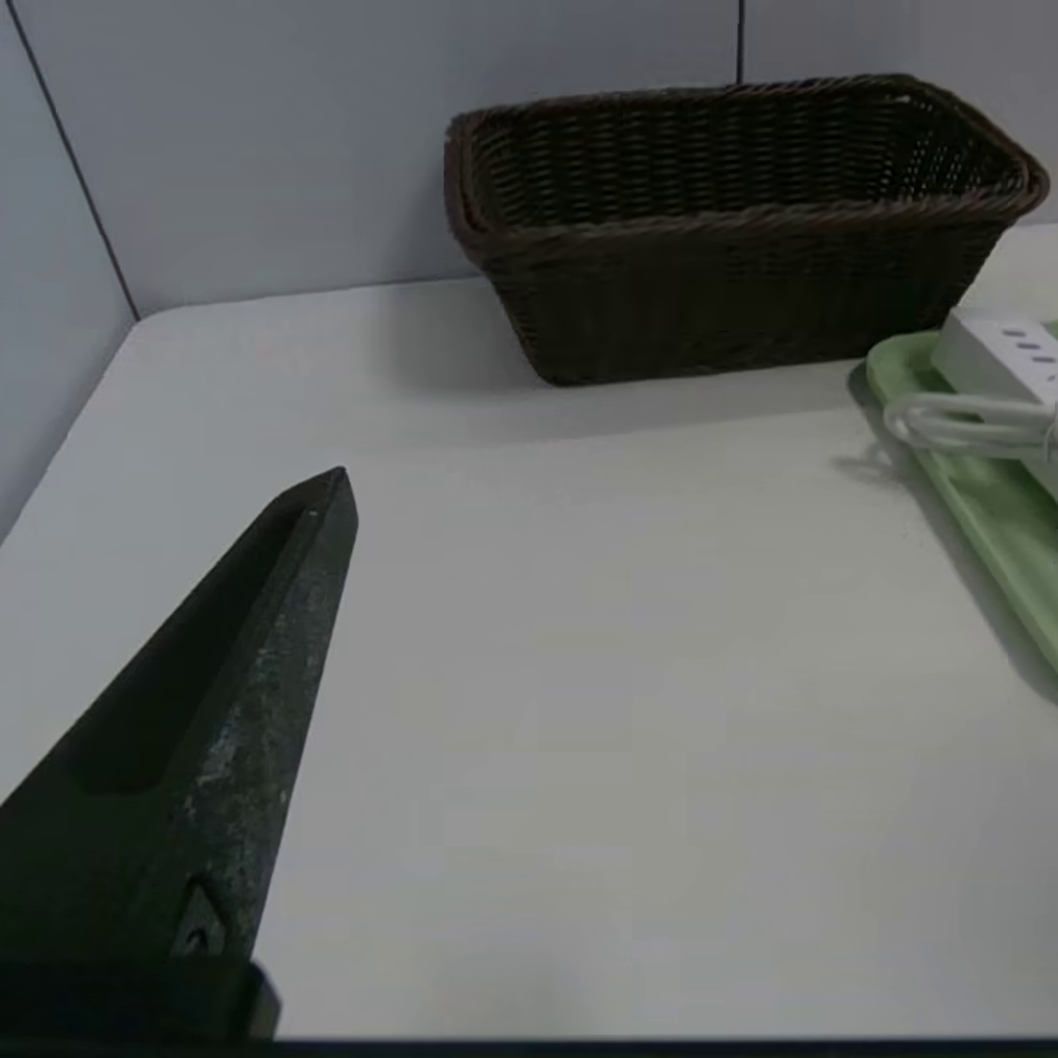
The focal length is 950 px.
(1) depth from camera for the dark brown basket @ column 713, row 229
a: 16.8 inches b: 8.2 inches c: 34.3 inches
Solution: a
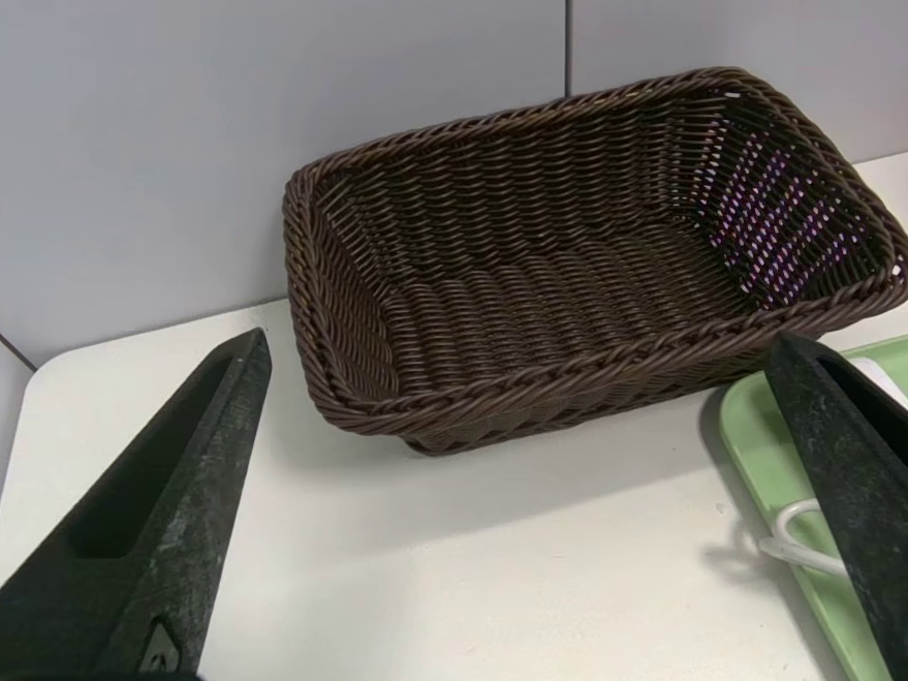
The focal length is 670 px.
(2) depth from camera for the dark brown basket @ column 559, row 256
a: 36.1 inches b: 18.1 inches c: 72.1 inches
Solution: b
